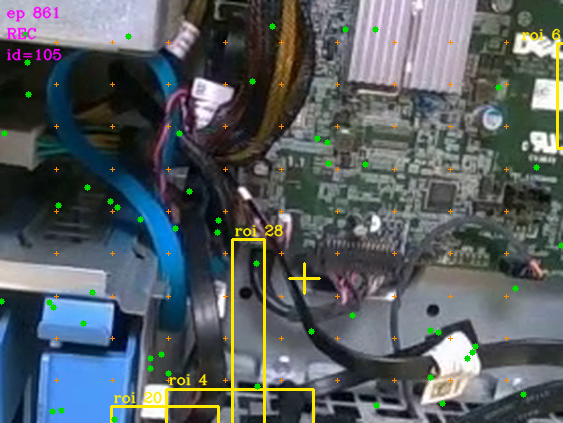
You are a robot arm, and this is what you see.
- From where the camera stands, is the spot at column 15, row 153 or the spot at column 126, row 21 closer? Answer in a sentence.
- The closer one is the spot at column 126, row 21.
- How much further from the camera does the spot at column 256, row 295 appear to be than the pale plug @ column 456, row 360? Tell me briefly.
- Close to 10.4 centimetres.
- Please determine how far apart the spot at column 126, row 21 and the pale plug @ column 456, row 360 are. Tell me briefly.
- 12.9 centimetres or so.
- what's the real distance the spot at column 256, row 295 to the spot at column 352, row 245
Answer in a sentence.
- I'd say 4.4 centimetres.
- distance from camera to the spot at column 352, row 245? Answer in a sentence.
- Its depth is about 32.3 centimetres.
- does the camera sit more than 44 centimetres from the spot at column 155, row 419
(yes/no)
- no
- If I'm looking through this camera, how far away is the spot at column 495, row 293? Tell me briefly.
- 35.1 centimetres, roughly.
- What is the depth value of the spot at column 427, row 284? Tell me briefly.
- Maybe 34.5 centimetres.
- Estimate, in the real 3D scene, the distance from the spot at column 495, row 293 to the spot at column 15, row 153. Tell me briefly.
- 21.6 centimetres
